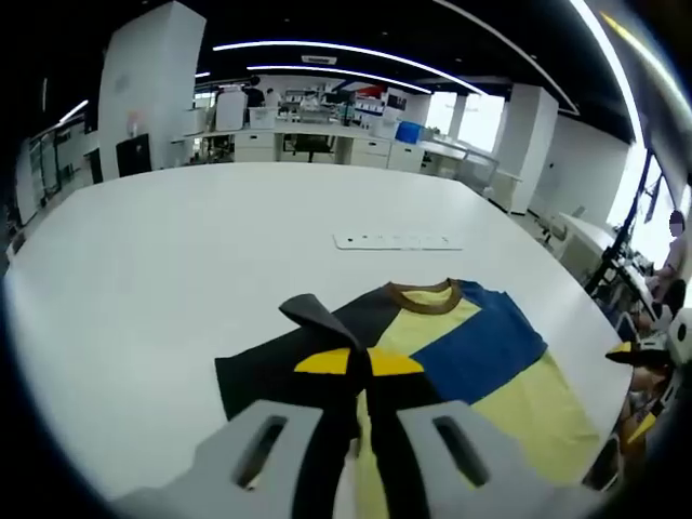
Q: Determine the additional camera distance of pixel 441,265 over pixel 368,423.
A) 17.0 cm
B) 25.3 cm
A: B
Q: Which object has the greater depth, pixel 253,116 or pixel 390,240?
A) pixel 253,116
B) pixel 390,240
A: A
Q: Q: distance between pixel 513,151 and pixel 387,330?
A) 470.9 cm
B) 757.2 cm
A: A
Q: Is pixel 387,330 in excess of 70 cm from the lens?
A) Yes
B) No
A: B
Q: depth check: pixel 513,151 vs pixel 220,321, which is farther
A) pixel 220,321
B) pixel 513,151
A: B
